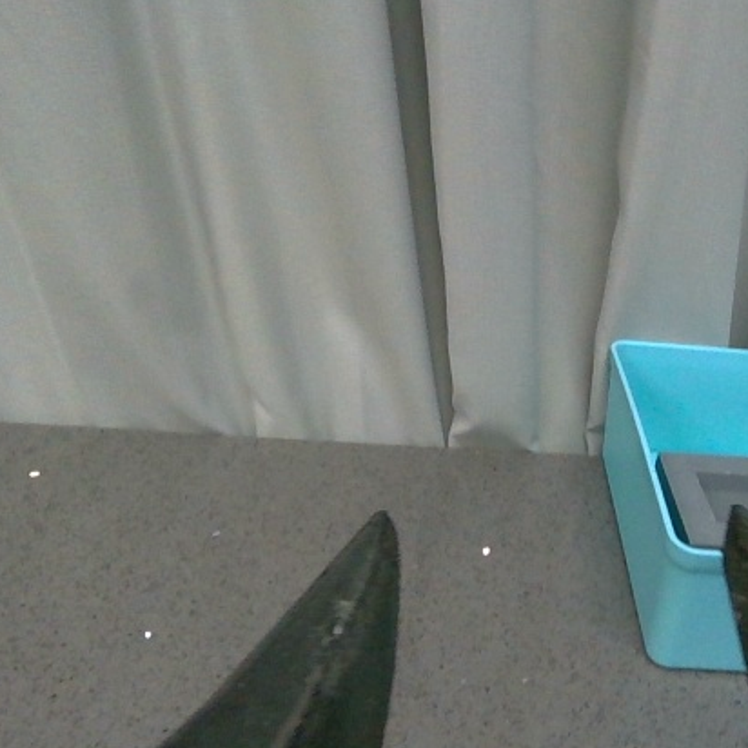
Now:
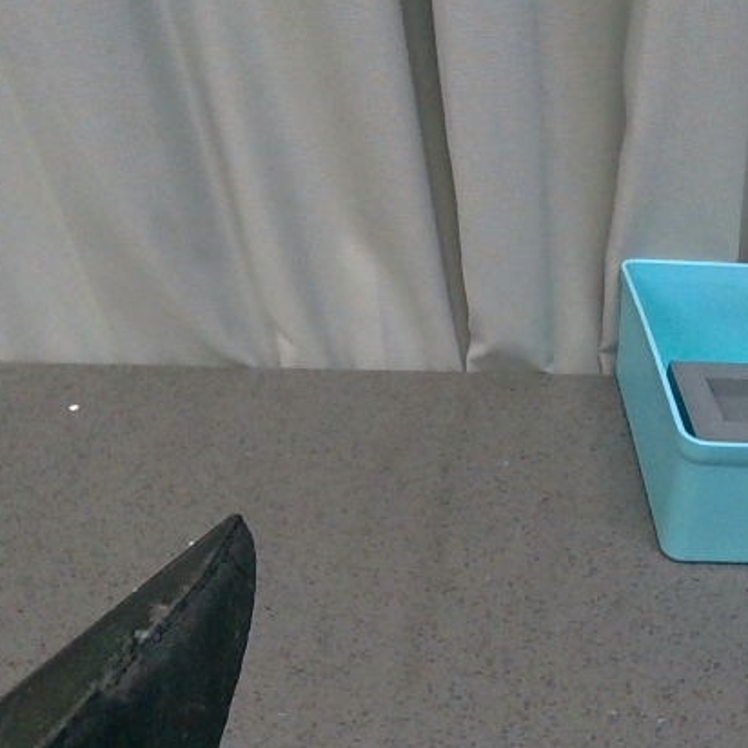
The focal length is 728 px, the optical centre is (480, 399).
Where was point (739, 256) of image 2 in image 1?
[731, 341]
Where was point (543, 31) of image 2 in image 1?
[539, 114]
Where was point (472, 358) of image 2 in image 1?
[455, 434]
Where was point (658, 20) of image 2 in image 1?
[654, 109]
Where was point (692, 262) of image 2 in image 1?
[683, 346]
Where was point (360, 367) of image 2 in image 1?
[338, 439]
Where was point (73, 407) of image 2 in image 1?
[33, 473]
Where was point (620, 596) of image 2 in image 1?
[602, 706]
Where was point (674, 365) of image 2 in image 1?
[663, 458]
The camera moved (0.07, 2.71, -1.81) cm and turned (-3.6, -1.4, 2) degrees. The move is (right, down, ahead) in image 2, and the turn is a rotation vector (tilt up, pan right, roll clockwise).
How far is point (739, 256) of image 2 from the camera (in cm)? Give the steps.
Same point in image 1: (731, 341)
Lens distortion: small
Without the rotation = (731, 341) rotated by (3.6, 1.4, -2) degrees = (750, 285)
Shift in y = 285 − 256 = 29 px
Pixels from centre = 285 − 399 = -114 px
Depth = (focal length × move down − pixels from centre × move ahead) / shift = (728 × 2.71 − (-114) × (-1.81)) / 29 = (1972.88 − 206.34) / 29 = 1766.54 / 29 = 60.9 cm
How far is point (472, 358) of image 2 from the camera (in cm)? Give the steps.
Same point in image 1: (455, 434)
Lens distortion: small
Without the rotation = (455, 434) rotated by (3.6, 1.4, -2) degrees = (473, 389)
Shift in y = 389 − 358 = 31 px
Pixels from centre = 389 − 399 = -10 px
Depth = (focal length × move down − pixels from centre × move ahead) / shift = (728 × 2.71 − (-10) × (-1.81)) / 31 = (1972.88 − 18.1) / 31 = 1954.78 / 31 = 63.1 cm
